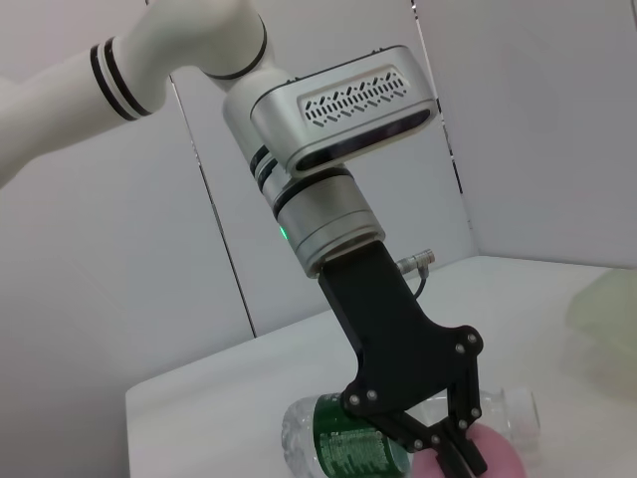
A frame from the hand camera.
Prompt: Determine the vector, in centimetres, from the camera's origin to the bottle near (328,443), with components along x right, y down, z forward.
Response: 0.3, 14.2, 42.4

